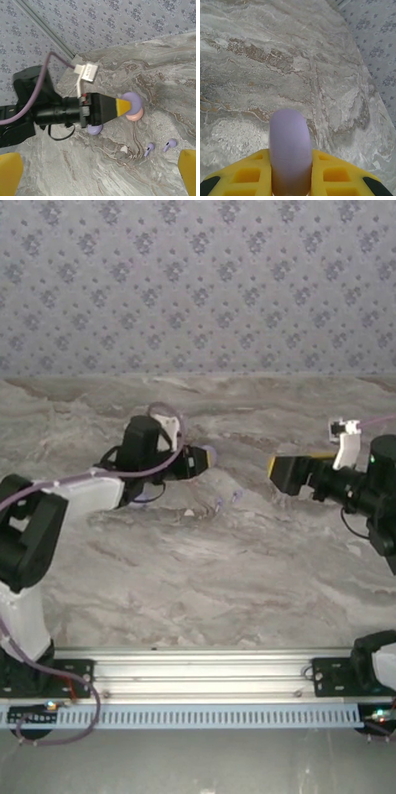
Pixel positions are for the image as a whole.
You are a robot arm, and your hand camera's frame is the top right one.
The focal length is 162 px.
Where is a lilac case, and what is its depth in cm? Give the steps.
Position in the image: (291, 132)
Opposite edges: (269, 153), (312, 153)
Size in pixels = 312 - 269 = 43 px
Actual size ≈ 1.9 cm
Depth = focal length × actual size / size in pixels = 162 × 1.9 / 43 = 7.2 cm
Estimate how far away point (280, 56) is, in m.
0.28
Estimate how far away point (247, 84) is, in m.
0.22
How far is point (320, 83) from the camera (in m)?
0.33
